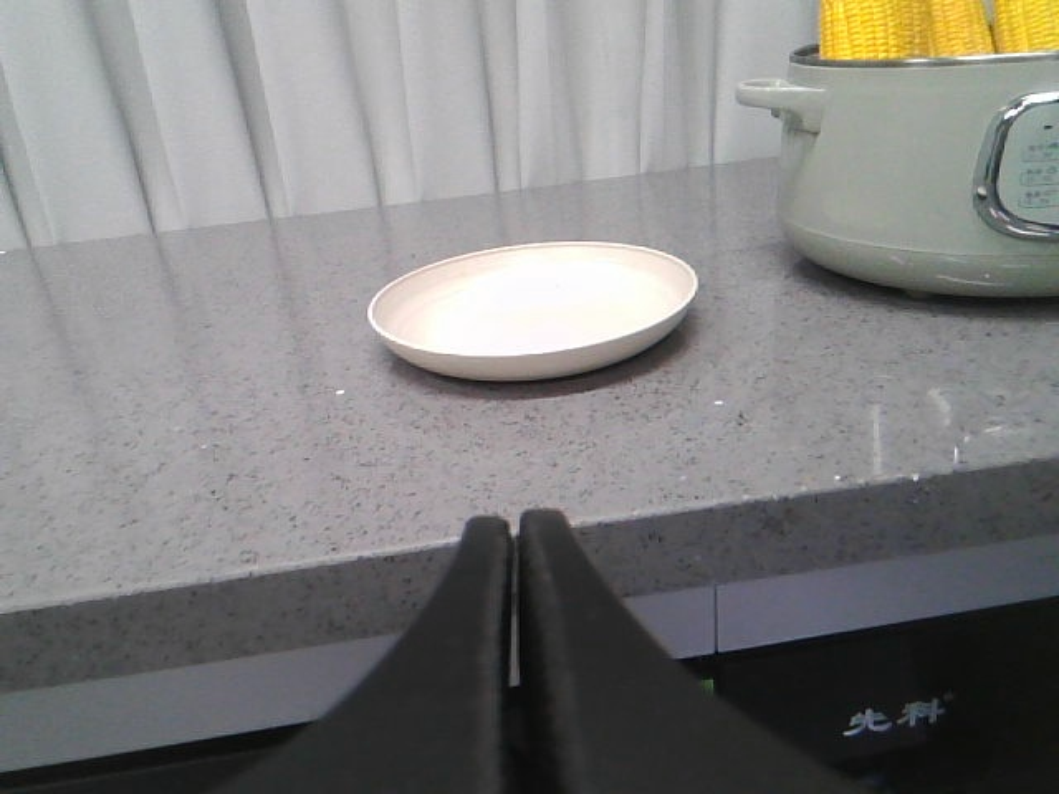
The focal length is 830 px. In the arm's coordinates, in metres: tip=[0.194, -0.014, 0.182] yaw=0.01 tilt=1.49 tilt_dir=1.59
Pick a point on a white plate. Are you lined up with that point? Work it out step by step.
White plate: at (541, 310)
Going straight down, the gripper lands at: (512, 572)
Error right in the picture ≈ 0.010 m
Error up in the picture ≈ 0.395 m
Picture right, in the arm's axes = (cos(yaw), sin(yaw)) = (cos(0.01), sin(0.01)) = (1.000, 0.010)
Picture up, in the arm's axes = (-sin(yaw), cos(yaw)) = (-0.010, 1.000)
Move = error right × picture right + error up × picture up = 0.010 × (1.000, 0.010) + 0.395 × (-0.010, 1.000) = (0.006, 0.395) m
Target = tip + move = (0.194, -0.014) + (0.006, 0.395) = (0.200, 0.381) m
Distance to move = √(0.006² + 0.395²) = 0.395 m
Lined up (within 0.02 m)? 0.395 ≥ 0.02, so no
